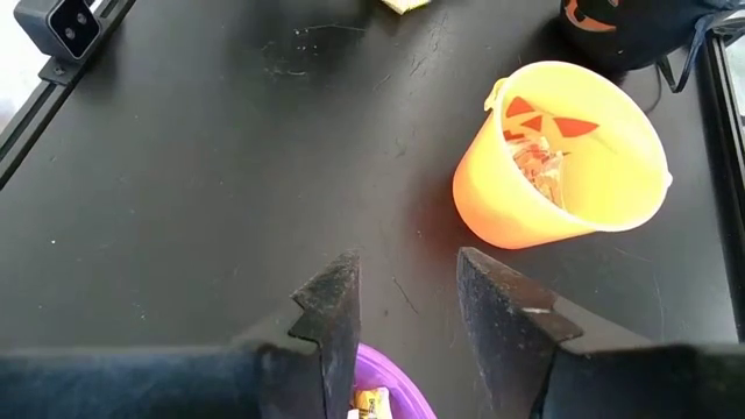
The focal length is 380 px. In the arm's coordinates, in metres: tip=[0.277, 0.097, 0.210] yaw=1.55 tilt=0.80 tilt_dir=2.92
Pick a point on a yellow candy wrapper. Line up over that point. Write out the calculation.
Yellow candy wrapper: at (370, 399)
Going straight down, the gripper lands at: (331, 338)
Error right in the image ≈ 0.016 m
Error up in the image ≈ -0.040 m
Image right, in the arm's axes = (cos(yaw), sin(yaw)) = (cos(1.55), sin(1.55)) = (0.021, 1.000)
Image up, in the arm's axes = (-sin(yaw), cos(yaw)) = (-1.000, 0.021)
Move = error right × image right + error up × image up = 0.016 × (0.021, 1.000) + (-0.040) × (-1.000, 0.021) = (0.040, 0.015) m
New position = tip + move = (0.277, 0.097) + (0.040, 0.015) = (0.317, 0.112) m
Length of the move = √(0.040² + 0.015²) = 0.043 m
Lined up before moving (within 0.02 m)? 0.043 ≥ 0.02, so no
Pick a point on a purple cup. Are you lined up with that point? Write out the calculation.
Purple cup: at (378, 373)
Going straight down, the gripper lands at: (331, 338)
Error right in the image ≈ 0.016 m
Error up in the image ≈ -0.026 m
Image right, in the arm's axes = (cos(yaw), sin(yaw)) = (cos(1.55), sin(1.55)) = (0.021, 1.000)
Image up, in the arm's axes = (-sin(yaw), cos(yaw)) = (-1.000, 0.021)
Move = error right × image right + error up × image up = 0.016 × (0.021, 1.000) + (-0.026) × (-1.000, 0.021) = (0.026, 0.015) m
New position = tip + move = (0.277, 0.097) + (0.026, 0.015) = (0.303, 0.112) m
Length of the move = √(0.026² + 0.015²) = 0.030 m
Lined up (within 0.02 m)? 0.030 ≥ 0.02, so no
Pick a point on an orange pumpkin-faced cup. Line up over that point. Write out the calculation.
Orange pumpkin-faced cup: at (554, 103)
Going straight down, the gripper lands at: (331, 338)
Error right in the image ≈ 0.181 m
Error up in the image ≈ 0.196 m
Image right, in the arm's axes = (cos(yaw), sin(yaw)) = (cos(1.55), sin(1.55)) = (0.021, 1.000)
Image up, in the arm's axes = (-sin(yaw), cos(yaw)) = (-1.000, 0.021)
Move = error right × image right + error up × image up = 0.181 × (0.021, 1.000) + 0.196 × (-1.000, 0.021) = (-0.192, 0.185) m
New position = tip + move = (0.277, 0.097) + (-0.192, 0.185) = (0.085, 0.282) m
Length of the move = √((-0.192)² + 0.185²) = 0.267 m
Lined up before moving (within 0.02 m)? 0.267 ≥ 0.02, so no
